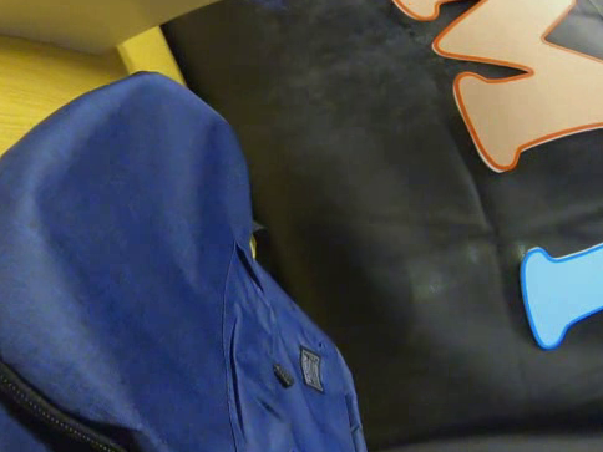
Depth reading at the spot at (516, 401)? Answer in millimeters. Its depth is about 518 millimeters.
What distance is the spot at (560, 285) from the camera at? Answer in millimeters. The spot at (560, 285) sits about 492 millimeters away.
Give the depth of the spot at (424, 102) relative to the camera. Answer in millimeters. It's 490 millimeters away.
Given 300 millimeters, is the spot at (358, 203) nearer the camera than that? No
Distance of the spot at (540, 303) from camera < 700 millimeters? Yes
What is the depth value of the spot at (457, 169)? Answer in millimeters. Estimated at 494 millimeters.
Estimate, in the real 3D scene, the distance from the spot at (358, 203) to the spot at (560, 285). Answer in millimeters. Estimated: 327 millimeters.
